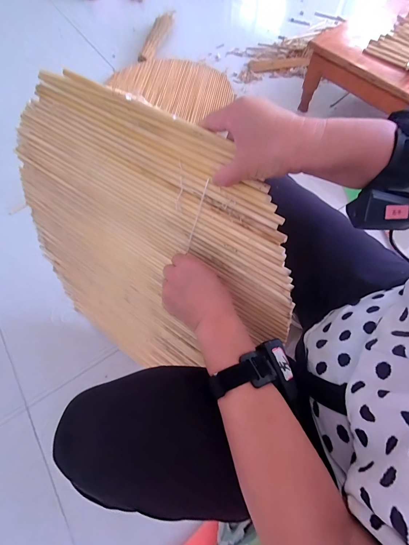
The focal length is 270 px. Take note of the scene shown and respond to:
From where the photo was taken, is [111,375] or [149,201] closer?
[149,201]

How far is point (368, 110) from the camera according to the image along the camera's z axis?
113.9cm

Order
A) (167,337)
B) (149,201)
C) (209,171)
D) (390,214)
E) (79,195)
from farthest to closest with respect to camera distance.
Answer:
(167,337), (79,195), (149,201), (209,171), (390,214)

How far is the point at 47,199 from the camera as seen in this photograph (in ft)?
1.834

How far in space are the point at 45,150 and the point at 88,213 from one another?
12.4 centimetres

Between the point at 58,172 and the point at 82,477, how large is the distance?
1.511 feet

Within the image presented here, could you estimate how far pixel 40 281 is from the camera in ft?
2.608

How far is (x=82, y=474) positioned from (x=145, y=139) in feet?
1.251

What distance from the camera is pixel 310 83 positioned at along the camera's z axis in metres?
1.024

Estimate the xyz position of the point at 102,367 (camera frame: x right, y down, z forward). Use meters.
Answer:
(-0.269, 0.252, 0.726)

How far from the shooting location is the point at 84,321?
0.769 metres

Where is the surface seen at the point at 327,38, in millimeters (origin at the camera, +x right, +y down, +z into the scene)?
(406, -770, 902)

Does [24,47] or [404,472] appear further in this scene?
[24,47]

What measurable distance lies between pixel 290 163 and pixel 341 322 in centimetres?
23.1

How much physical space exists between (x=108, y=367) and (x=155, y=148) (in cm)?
58.9

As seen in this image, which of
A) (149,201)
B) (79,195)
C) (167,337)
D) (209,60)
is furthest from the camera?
(209,60)

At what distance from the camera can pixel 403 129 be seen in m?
0.239

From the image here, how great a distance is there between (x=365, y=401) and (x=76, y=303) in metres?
0.676

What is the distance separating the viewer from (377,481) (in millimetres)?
209

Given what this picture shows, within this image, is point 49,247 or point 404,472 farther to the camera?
point 49,247

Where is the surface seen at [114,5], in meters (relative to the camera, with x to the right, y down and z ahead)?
(-0.507, -1.496, 1.535)

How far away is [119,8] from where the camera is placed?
1.528 metres

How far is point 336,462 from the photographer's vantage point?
311mm
